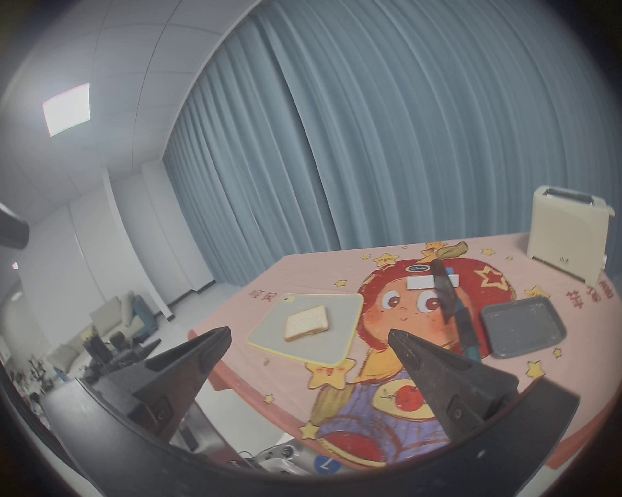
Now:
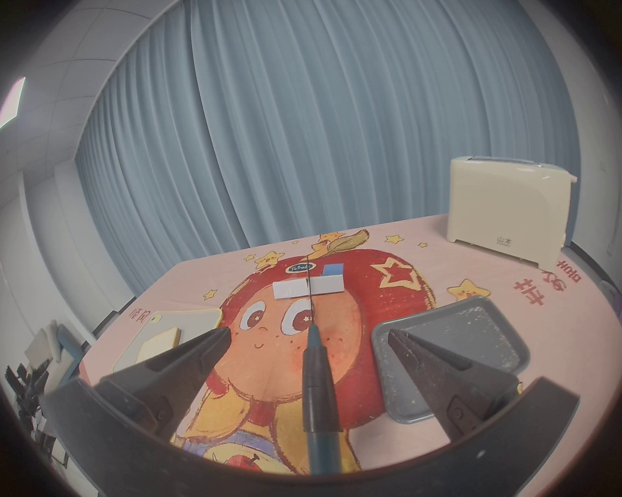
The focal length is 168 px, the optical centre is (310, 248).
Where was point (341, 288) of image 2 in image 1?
[456, 285]
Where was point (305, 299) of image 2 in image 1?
[431, 290]
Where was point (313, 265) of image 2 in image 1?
[428, 267]
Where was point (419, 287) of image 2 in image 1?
[506, 288]
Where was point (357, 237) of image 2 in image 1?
[458, 247]
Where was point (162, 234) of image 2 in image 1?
[254, 229]
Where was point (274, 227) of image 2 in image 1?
[366, 230]
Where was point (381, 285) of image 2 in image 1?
[482, 285]
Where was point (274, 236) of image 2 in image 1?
[365, 238]
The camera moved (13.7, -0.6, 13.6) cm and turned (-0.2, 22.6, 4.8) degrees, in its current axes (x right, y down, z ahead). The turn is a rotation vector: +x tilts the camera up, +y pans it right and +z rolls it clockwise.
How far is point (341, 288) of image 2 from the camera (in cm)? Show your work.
In image 1: (456, 285)
Lens distortion: too large to triangulate
Estimated depth: about 25.4 cm
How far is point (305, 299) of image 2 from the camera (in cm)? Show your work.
In image 1: (431, 290)
Lens distortion: too large to triangulate
Estimated depth: about 26.5 cm
